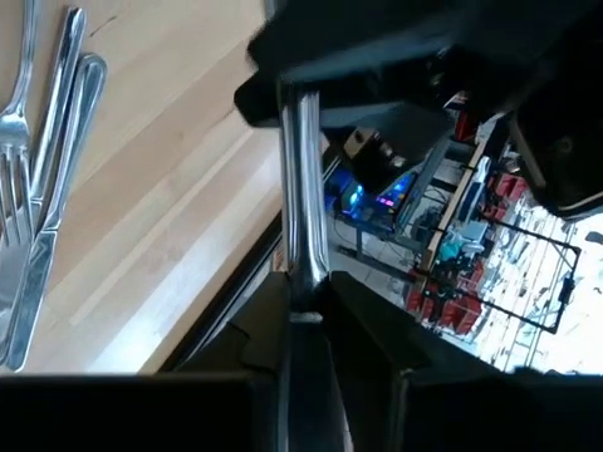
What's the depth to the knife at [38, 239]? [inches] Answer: Somewhere near 9.4 inches.
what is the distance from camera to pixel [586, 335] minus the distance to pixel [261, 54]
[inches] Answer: My estimate is 138.0 inches.
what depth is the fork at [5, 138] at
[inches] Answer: Depth: 7.9 inches.
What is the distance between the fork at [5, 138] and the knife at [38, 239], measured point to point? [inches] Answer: Somewhere around 2.6 inches.
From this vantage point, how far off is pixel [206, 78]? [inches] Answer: 12.7 inches from the camera.
